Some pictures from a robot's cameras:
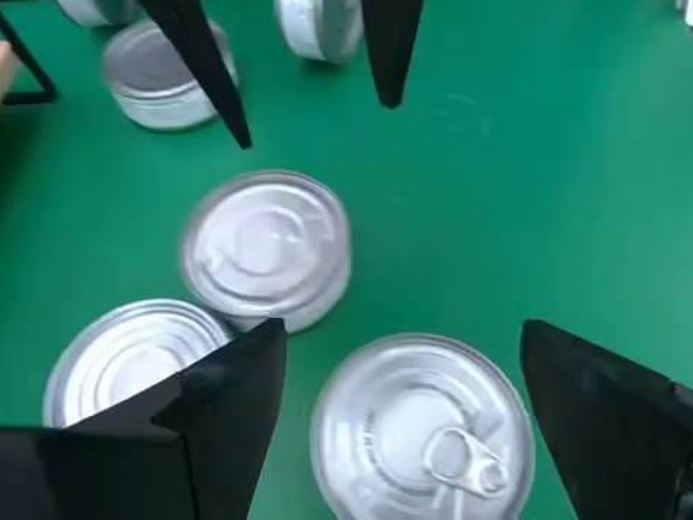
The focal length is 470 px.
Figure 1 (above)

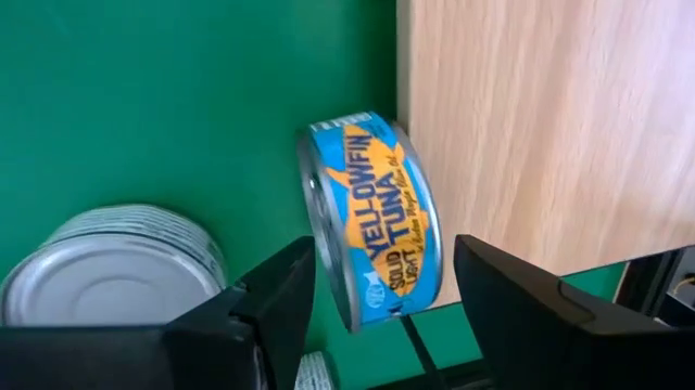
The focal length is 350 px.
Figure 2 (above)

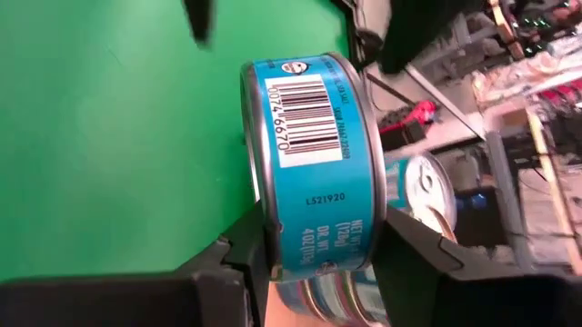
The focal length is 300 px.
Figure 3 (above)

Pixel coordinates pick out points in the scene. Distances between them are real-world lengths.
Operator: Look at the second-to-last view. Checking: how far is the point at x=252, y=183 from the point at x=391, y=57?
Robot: 9.3 cm
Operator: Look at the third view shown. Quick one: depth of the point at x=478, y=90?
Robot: 380.0 cm
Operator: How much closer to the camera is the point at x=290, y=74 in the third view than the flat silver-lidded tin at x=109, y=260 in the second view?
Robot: 5.8 cm
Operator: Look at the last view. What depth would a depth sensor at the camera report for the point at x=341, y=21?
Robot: 56.6 cm
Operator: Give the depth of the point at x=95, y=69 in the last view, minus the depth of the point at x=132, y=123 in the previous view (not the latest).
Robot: 9.5 cm
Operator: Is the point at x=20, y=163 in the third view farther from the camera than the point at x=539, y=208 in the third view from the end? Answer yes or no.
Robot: no
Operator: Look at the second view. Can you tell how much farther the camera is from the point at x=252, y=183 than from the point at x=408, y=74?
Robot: 4.8 cm
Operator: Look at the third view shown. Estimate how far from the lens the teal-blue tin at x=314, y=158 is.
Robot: 8.0 cm
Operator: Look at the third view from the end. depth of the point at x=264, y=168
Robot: 30.2 cm
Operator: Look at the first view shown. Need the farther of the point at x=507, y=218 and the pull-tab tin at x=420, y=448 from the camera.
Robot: the point at x=507, y=218
